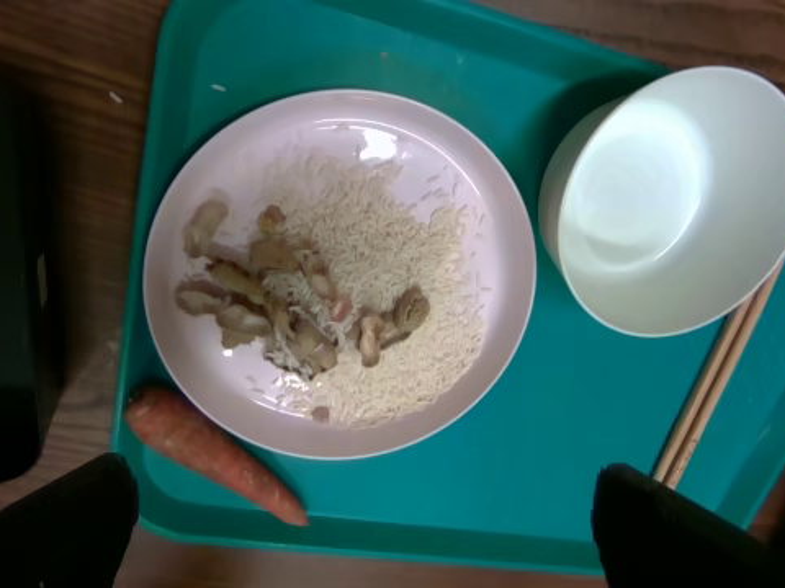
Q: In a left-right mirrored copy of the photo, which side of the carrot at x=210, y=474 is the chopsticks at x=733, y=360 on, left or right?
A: left
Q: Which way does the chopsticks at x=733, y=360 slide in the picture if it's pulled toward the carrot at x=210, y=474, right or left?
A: left
